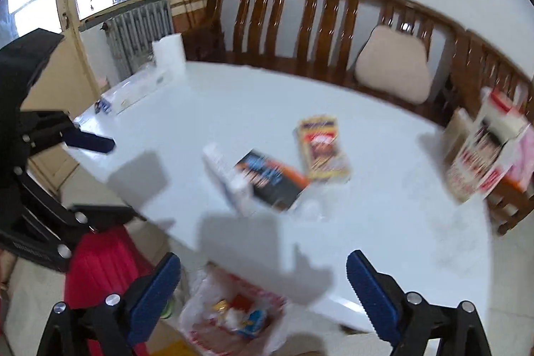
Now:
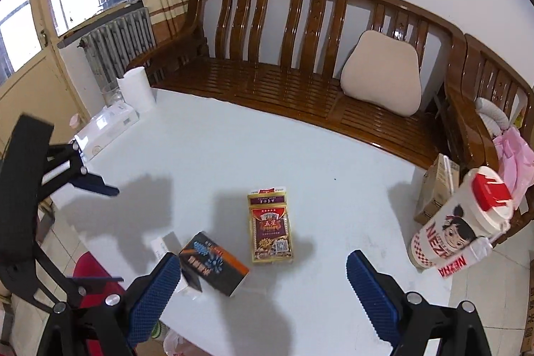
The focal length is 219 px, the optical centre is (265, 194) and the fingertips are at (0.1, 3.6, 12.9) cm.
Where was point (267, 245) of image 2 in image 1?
[322, 163]
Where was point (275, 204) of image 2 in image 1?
[326, 128]
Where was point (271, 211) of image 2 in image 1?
[323, 134]
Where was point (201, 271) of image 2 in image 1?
[257, 182]
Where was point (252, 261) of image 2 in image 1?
[308, 176]
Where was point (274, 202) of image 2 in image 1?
[325, 127]
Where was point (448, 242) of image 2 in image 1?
[482, 156]
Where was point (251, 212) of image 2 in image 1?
[302, 137]
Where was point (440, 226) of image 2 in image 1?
[472, 144]
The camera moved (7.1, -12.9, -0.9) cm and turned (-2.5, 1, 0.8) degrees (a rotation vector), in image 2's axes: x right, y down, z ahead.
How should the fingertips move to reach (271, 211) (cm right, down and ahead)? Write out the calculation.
Same point in image 1: (323, 134)
Lens distortion: small
With the camera's turn undone = (323, 134) rotated by (2.5, -1, -0.8) degrees = (319, 123)
Parallax in y = 123 - 211 = -88 px
Pixels from centre = 123 - 194 = -71 px
Depth = (focal length × move down - pixels from centre × move ahead) / parallax = (219 × (-12.9) - (-71) × (-0.9)) / (-88) = (-2825.1 - 63.9) / (-88) = -2889 / (-88) = 32.8 cm
Right of the camera = (x - centre x) × depth / focal length = (271 - 265) × 32.8 / 219 = 0.9 cm
Down from the camera = (y - centre y) × depth / focal length = (211 - 194) × 32.8 / 219 = 2.5 cm
Offset = (right, down, depth) - fingertips = (0.9, 2.5, 32.8) - (0.1, 3.6, 12.9) = (0.8, -1.1, 19.9) cm
Would closing now pinch that exact spot? no
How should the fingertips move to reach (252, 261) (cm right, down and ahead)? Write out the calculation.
Same point in image 1: (308, 176)
Lens distortion: small
With the camera's turn undone = (308, 176) rotated by (2.5, -1, -0.8) degrees = (304, 166)
Parallax in y = 166 - 261 = -95 px
Pixels from centre = 166 - 194 = -28 px
Depth = (focal length × move down - pixels from centre × move ahead) / parallax = (219 × (-12.9) - (-28) × (-0.9)) / (-95) = (-2825.1 - 25.2) / (-95) = -2850.3 / (-95) = 30.0 cm
Right of the camera ≈ -1.9 cm
Down from the camera ≈ 9.5 cm
Offset = (right, down, depth) - fingertips = (-1.9, 9.5, 30.0) - (0.1, 3.6, 12.9) = (-2.0, 5.9, 17.1) cm
Would closing now pinch that exact spot? no
